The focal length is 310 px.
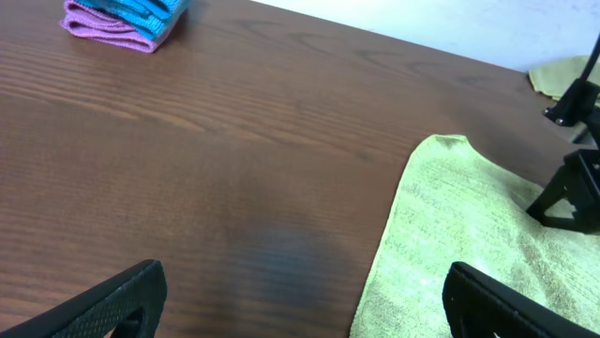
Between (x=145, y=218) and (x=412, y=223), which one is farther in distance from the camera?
(x=412, y=223)

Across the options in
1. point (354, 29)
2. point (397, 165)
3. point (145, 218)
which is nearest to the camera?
point (145, 218)

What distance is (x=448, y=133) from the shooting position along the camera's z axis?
413 mm

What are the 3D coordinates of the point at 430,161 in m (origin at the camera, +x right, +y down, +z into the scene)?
(0.152, -0.009, 0.361)

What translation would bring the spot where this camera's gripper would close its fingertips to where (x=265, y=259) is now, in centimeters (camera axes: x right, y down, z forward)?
(-2.7, 3.5, 13.7)

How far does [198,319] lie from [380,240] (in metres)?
0.159

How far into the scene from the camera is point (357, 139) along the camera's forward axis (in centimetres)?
35.5

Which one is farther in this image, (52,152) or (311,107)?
(311,107)

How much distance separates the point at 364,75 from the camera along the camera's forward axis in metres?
0.459

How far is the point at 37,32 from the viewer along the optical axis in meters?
0.341

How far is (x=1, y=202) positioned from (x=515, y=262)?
1.407 ft

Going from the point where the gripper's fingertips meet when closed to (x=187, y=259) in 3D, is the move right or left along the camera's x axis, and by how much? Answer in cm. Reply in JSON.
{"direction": "left", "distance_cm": 8.2}

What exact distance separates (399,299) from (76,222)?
9.74 inches

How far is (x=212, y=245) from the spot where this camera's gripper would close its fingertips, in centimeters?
15.2

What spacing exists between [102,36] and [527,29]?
721 mm

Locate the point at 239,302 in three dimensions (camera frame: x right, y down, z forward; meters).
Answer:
(-0.043, 0.091, 0.208)

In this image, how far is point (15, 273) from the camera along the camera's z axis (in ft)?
0.613

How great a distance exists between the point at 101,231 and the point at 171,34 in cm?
29.7

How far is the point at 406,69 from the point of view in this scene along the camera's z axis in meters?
0.507

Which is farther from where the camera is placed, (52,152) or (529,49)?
(529,49)

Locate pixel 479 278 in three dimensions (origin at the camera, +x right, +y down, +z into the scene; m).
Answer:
(0.047, 0.029, 0.080)

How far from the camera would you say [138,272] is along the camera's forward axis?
0.268 feet

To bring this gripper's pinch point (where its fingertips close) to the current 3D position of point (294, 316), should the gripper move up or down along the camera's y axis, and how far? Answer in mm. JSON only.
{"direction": "down", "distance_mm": 68}

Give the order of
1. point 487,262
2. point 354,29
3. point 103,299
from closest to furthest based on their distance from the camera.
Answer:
point 103,299 < point 487,262 < point 354,29

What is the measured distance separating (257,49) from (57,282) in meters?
0.355

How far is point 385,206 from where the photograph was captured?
0.979ft

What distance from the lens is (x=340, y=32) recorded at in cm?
54.4
